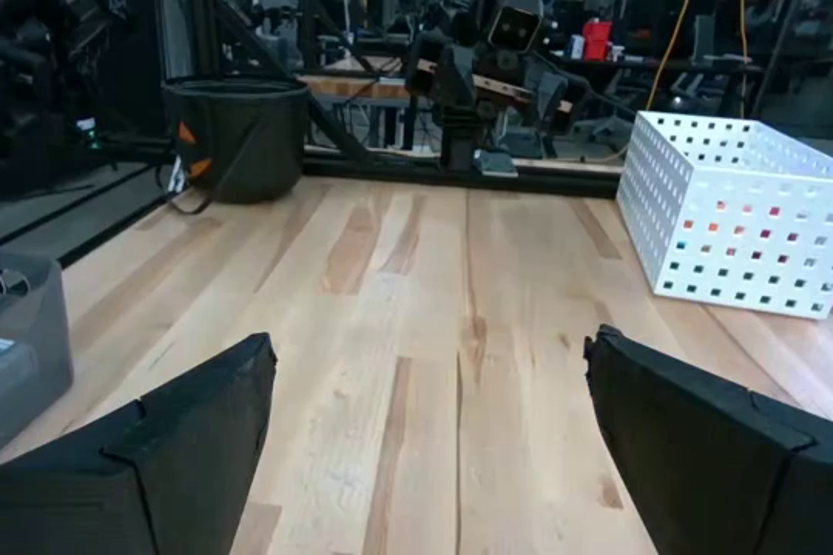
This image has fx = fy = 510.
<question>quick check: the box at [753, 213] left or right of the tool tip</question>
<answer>Right</answer>
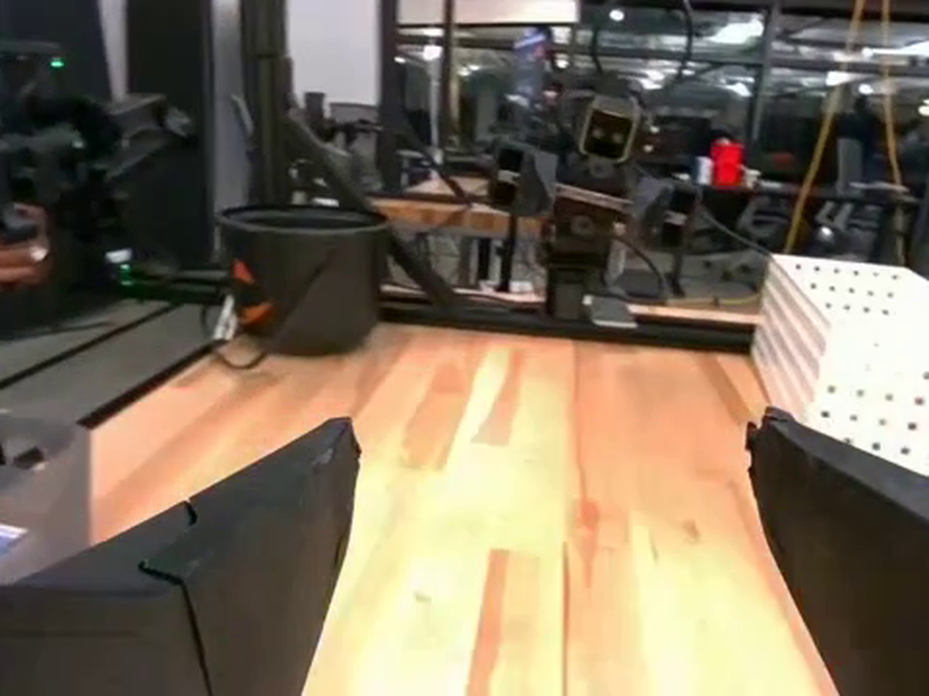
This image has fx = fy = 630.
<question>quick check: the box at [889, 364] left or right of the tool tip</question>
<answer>Right</answer>
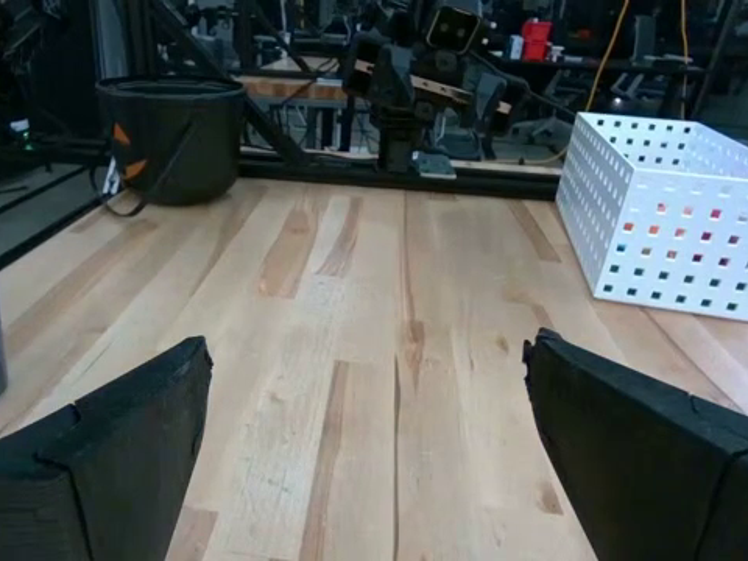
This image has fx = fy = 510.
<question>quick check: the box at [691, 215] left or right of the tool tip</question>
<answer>Right</answer>
